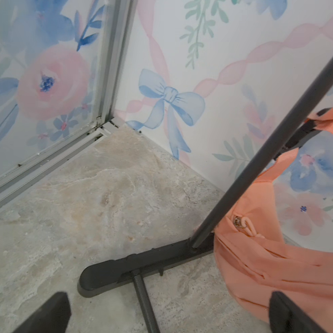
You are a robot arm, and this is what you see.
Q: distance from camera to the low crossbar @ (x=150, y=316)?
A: 263mm
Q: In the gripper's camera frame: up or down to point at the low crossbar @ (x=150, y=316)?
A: down
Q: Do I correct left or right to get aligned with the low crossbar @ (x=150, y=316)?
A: left
